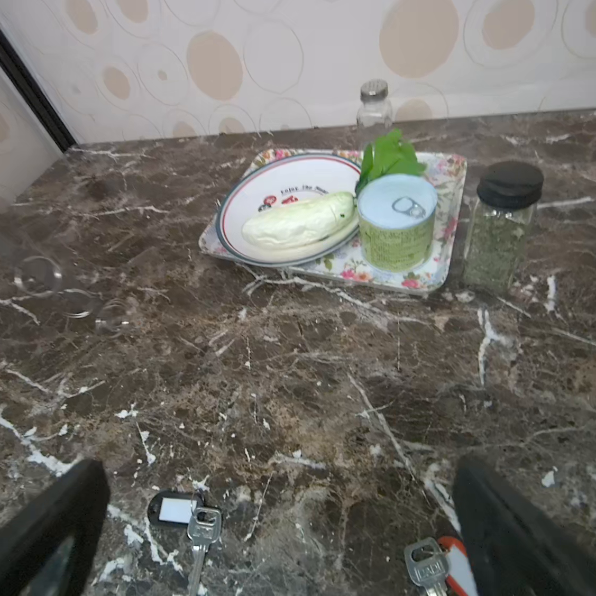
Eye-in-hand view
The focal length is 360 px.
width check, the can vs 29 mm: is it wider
Yes

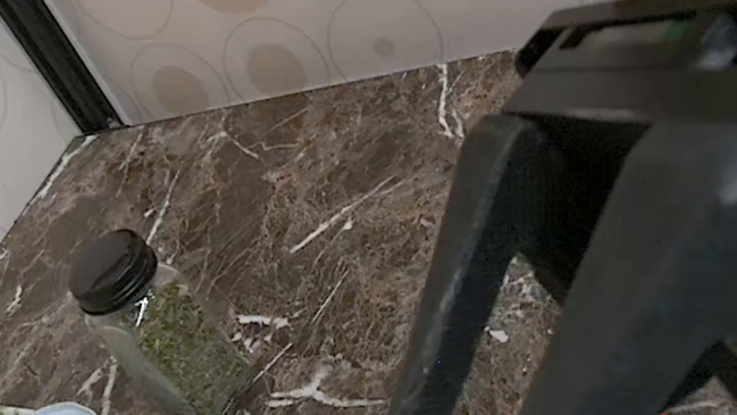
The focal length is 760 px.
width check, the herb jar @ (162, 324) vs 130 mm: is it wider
No

